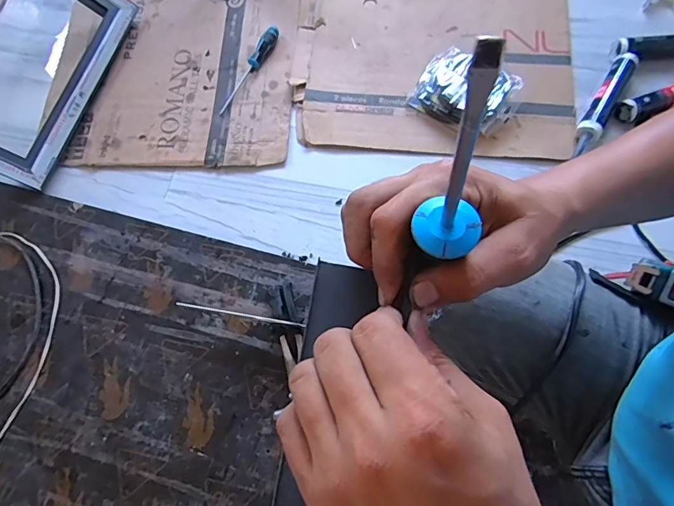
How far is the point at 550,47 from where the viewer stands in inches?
39.01

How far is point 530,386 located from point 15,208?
1.021 metres

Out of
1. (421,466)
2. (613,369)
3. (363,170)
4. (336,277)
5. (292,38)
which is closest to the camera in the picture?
(421,466)

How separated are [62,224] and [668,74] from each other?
52.43 inches

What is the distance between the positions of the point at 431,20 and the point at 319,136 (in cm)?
41.1

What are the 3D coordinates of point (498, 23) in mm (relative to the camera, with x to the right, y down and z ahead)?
(376, -533, 1018)

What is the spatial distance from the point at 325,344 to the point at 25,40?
1336mm

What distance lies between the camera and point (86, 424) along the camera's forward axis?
2.583ft

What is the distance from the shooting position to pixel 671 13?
3.280 ft

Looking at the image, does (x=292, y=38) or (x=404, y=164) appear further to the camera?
(x=292, y=38)

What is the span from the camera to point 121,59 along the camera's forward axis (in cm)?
105.9

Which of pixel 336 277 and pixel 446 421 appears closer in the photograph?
pixel 446 421

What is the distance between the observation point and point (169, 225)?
916mm

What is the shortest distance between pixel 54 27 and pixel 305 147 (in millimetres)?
763

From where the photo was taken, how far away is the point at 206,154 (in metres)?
0.959

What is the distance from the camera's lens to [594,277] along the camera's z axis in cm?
44.2

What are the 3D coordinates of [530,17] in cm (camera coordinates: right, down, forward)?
(44.8, -54.4, 101.3)

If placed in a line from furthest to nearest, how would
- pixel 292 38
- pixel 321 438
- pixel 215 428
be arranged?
pixel 292 38 → pixel 215 428 → pixel 321 438

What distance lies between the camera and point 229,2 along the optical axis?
109.2 cm

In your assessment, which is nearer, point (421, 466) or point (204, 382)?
point (421, 466)

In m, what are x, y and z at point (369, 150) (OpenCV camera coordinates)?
(0.070, -0.221, 0.944)

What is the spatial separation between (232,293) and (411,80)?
62.3 cm

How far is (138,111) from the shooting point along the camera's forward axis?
1005 mm
